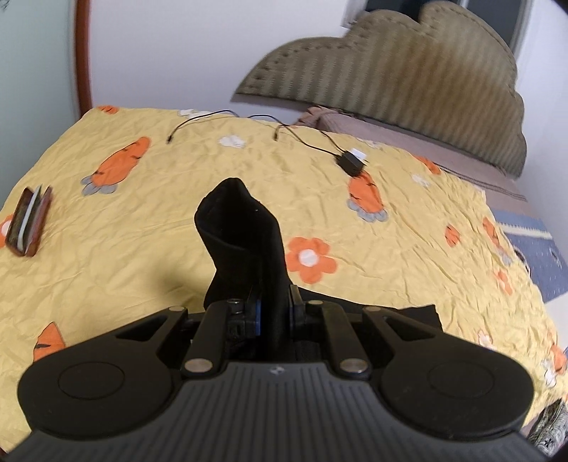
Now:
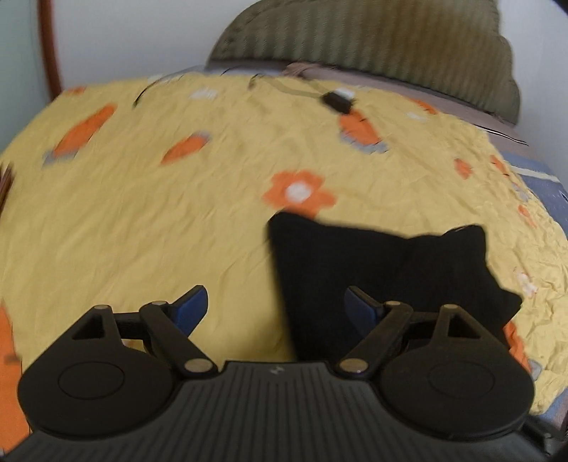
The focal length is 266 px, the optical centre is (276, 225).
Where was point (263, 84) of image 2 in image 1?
[286, 135]
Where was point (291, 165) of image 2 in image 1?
[305, 231]
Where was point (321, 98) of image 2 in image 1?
[337, 157]
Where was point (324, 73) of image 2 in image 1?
[341, 120]
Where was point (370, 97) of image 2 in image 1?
[380, 157]
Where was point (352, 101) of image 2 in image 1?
[363, 162]
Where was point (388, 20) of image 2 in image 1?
[408, 73]
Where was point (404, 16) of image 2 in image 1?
[424, 70]
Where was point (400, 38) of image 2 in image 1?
[418, 91]
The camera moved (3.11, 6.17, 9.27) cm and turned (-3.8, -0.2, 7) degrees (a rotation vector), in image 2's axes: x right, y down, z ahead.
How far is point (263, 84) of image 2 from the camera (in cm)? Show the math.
Same point in image 1: (286, 135)
Lens distortion: too large to triangulate
Depth ≈ 64.4 cm
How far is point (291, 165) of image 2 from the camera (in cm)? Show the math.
Same point in image 1: (305, 231)
Lens distortion: small
Without the rotation = (305, 231) rotated by (3.8, 0.2, -7) degrees = (305, 210)
Shift in y = 210 − 165 = 45 px
Pixels from centre = 210 − 225 = -15 px
Depth = (focal length × move down − pixels from centre × move ahead) ÷ shift = (266 × 6.17 − (-15) × 9.27) ÷ 45 = (1641.22 − (-139.05)) ÷ 45 = 1780.27 ÷ 45 = 39.6 cm
